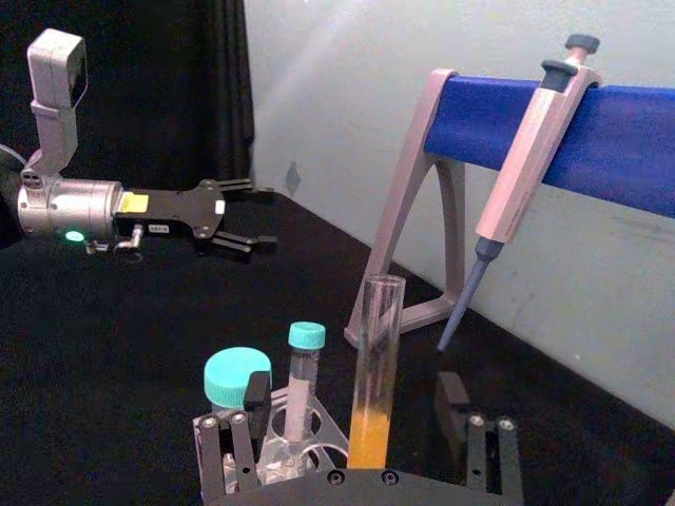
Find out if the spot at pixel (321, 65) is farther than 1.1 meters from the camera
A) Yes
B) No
B) No

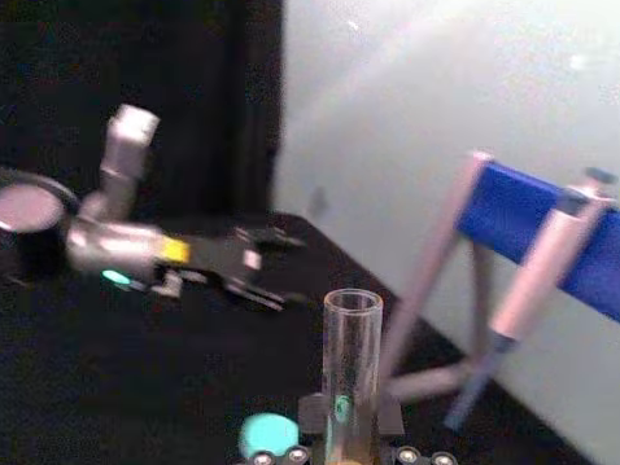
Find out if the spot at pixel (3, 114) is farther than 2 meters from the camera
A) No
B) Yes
A) No

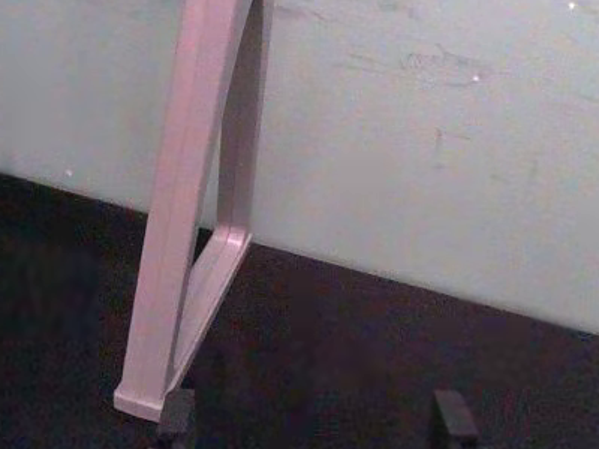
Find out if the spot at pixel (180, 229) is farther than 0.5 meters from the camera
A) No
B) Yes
A) No

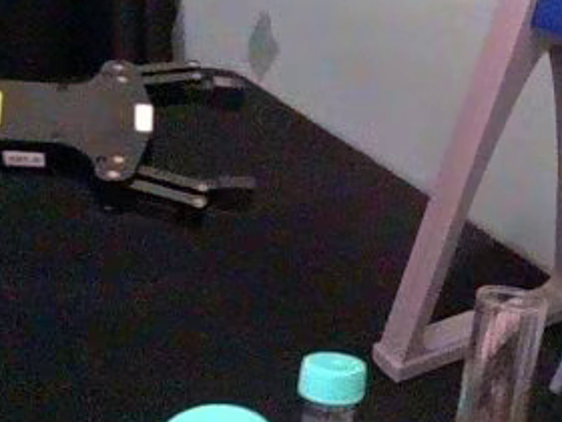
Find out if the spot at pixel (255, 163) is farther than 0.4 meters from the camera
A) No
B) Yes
B) Yes

